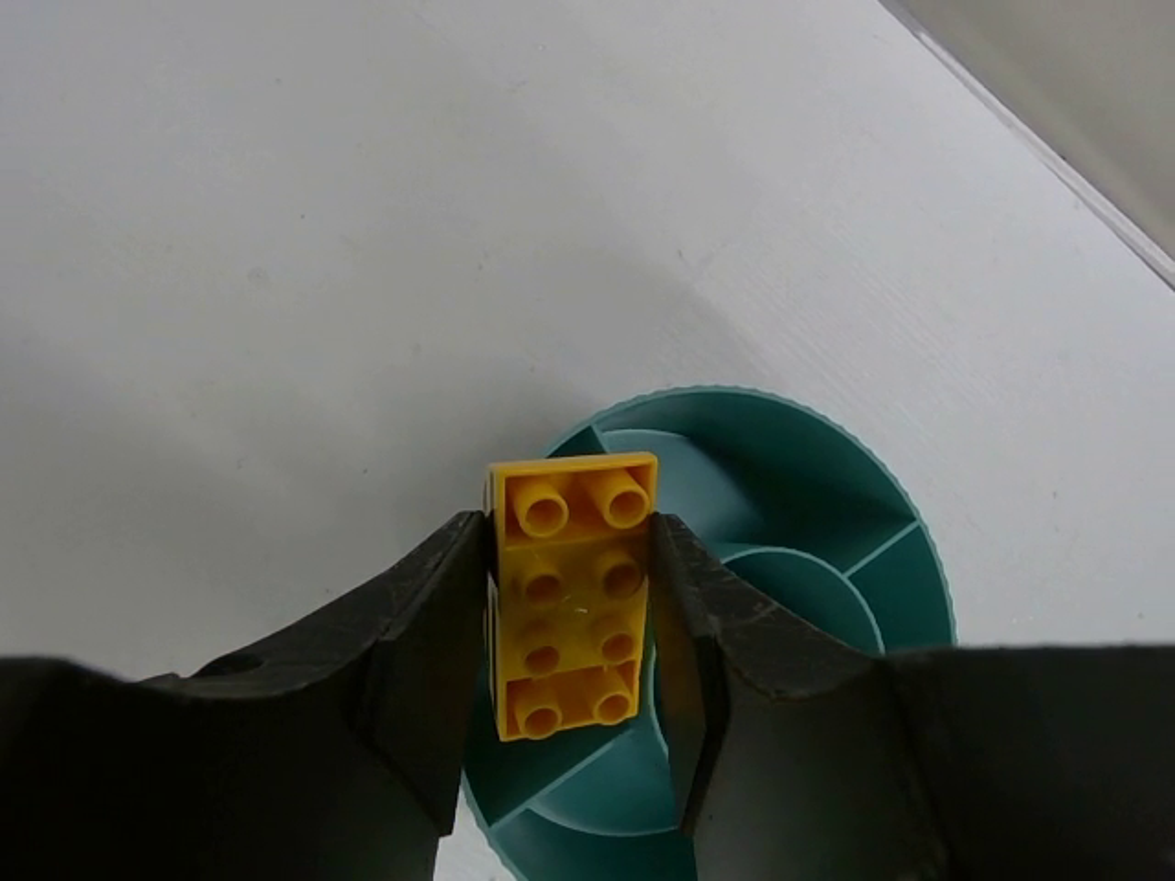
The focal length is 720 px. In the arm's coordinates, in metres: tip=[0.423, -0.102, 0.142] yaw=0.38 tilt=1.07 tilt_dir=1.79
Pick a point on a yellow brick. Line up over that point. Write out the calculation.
Yellow brick: at (570, 597)
Spot straight below the gripper: (564, 528)
Gap right in the image ≈ 0.000 m
Gap up in the image ≈ -0.014 m
Image right, in the arm's axes = (cos(yaw), sin(yaw)) = (cos(0.38), sin(0.38)) = (0.929, 0.371)
Image up, in the arm's axes = (-sin(yaw), cos(yaw)) = (-0.371, 0.929)
Move = gap right × image right + gap up × image up = 0.000 × (0.929, 0.371) + (-0.014) × (-0.371, 0.929) = (0.005, -0.013) m
Target = tip + move = (0.423, -0.102) + (0.005, -0.013) = (0.428, -0.115) m
Distance to move = √(0.005² + (-0.013)²) = 0.014 m
Already lined up (within 0.02 m)? 0.014 < 0.02, so yes
